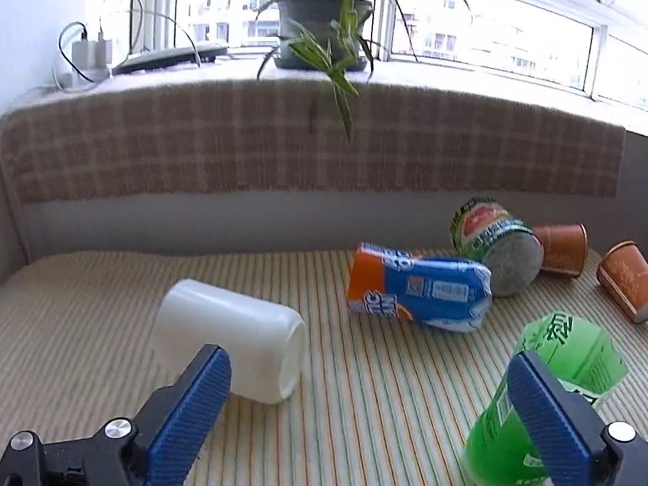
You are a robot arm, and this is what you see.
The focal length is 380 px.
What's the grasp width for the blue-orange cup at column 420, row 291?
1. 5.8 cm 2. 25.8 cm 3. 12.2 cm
1
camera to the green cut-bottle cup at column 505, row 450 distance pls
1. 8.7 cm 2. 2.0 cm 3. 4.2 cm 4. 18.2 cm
4
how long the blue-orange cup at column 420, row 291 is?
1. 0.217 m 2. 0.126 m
2
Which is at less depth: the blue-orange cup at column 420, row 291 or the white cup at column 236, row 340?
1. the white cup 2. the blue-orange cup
1
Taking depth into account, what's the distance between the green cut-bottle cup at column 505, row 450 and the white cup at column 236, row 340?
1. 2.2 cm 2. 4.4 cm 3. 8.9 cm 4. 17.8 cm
4
